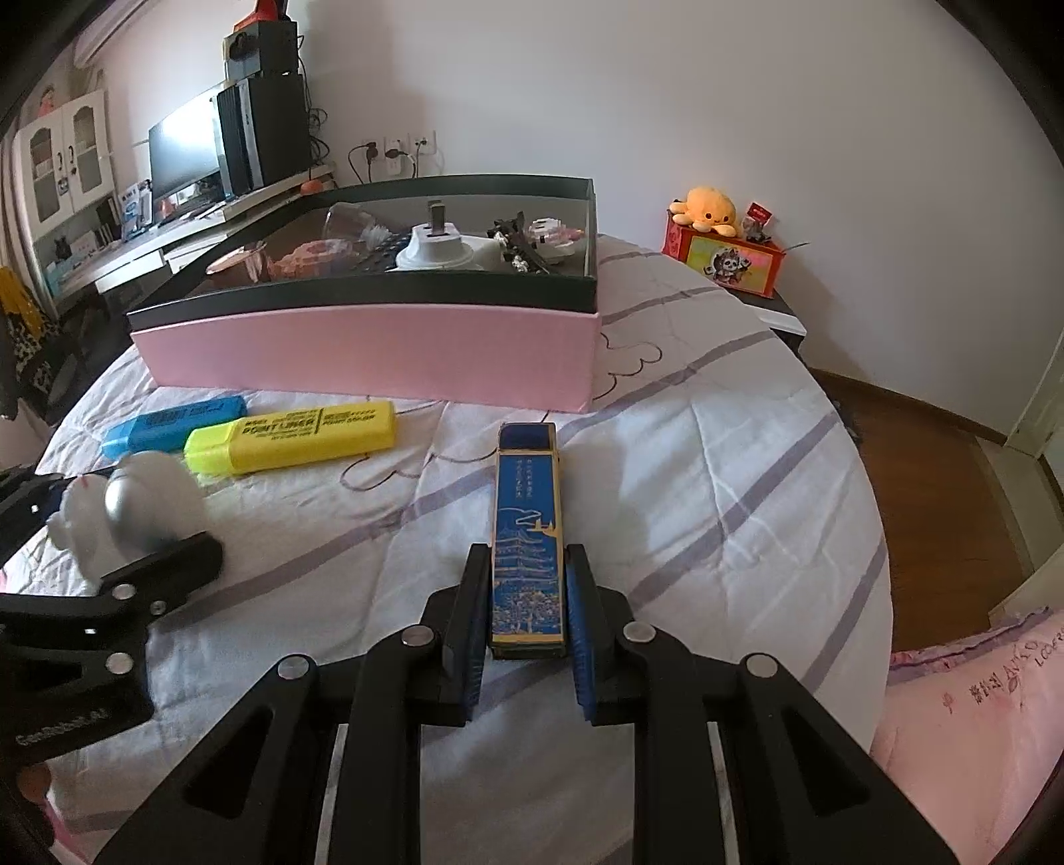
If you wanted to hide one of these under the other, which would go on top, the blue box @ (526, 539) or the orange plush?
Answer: the orange plush
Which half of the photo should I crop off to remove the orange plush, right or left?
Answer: right
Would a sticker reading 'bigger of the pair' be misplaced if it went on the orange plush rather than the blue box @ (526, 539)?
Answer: no
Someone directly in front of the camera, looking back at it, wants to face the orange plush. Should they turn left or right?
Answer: left
